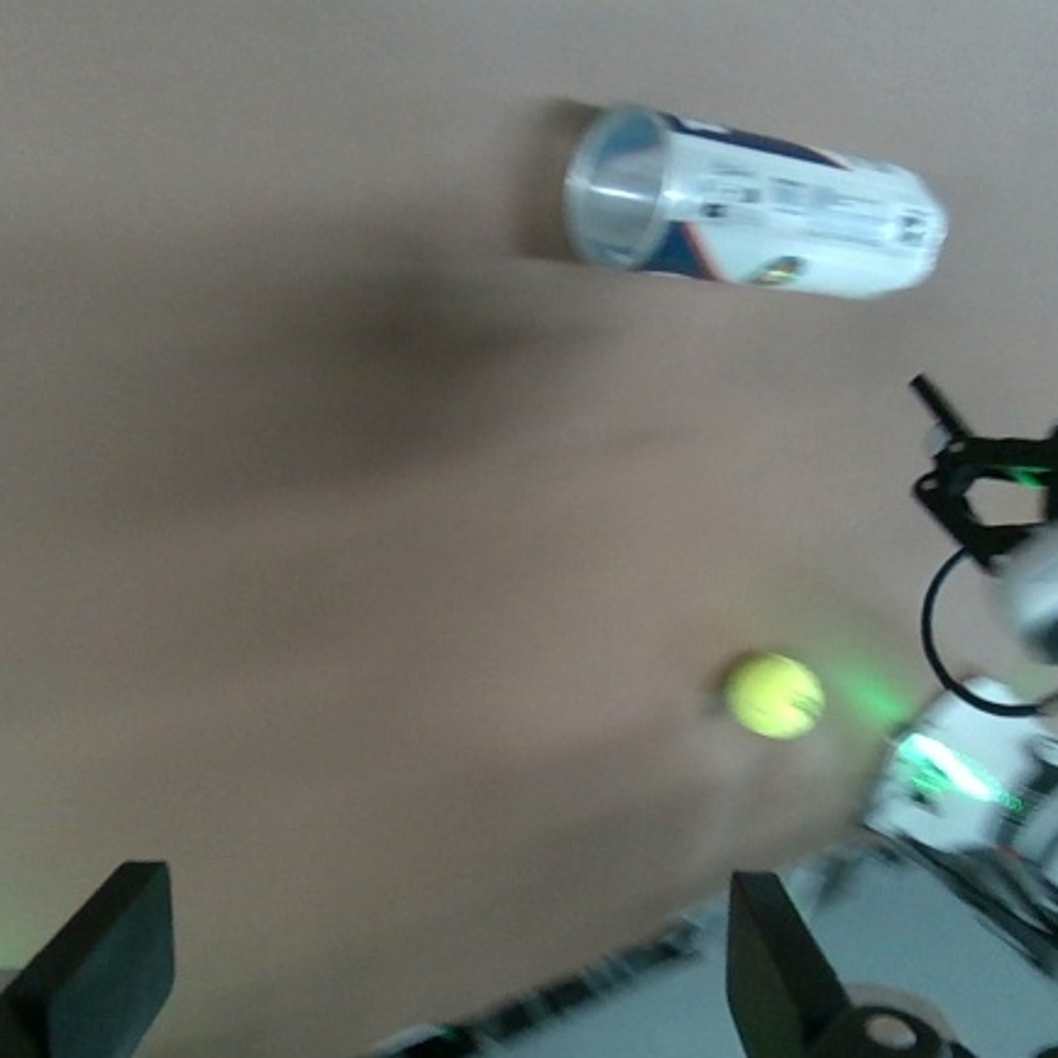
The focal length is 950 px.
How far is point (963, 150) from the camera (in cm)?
60.2
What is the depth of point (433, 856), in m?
0.728
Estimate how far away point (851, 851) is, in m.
1.153
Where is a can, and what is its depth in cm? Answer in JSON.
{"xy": [751, 204], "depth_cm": 45.4}
